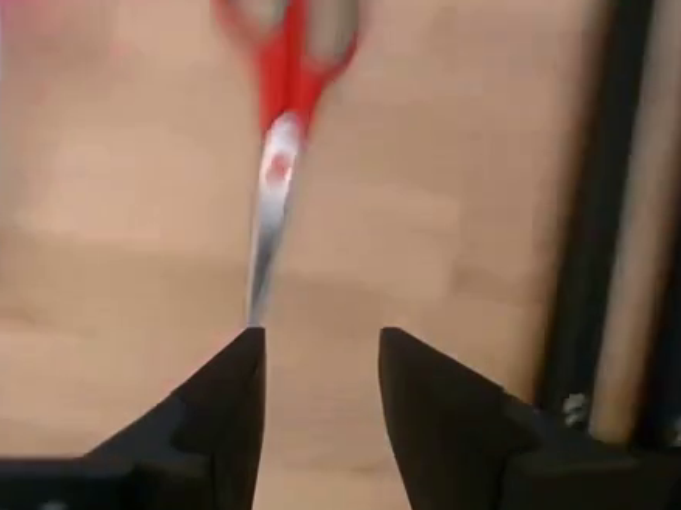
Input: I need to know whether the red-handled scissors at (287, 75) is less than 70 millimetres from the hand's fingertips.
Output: no
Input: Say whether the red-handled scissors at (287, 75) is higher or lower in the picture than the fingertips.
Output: higher
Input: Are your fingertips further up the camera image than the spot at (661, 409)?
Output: yes
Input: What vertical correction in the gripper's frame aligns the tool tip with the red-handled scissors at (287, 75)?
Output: 55 millimetres up
